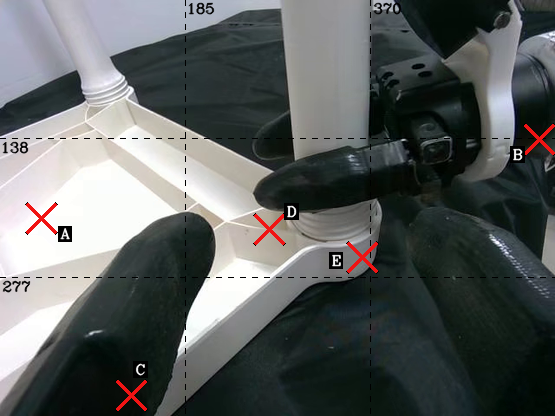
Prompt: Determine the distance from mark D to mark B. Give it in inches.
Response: 5.6 inches.

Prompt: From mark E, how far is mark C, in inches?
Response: 6.6 inches.

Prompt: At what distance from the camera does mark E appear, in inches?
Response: 8.3 inches.

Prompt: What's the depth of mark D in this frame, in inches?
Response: 8.4 inches.

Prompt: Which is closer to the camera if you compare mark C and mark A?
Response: Mark C.

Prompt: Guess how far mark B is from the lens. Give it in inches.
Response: 6.4 inches.

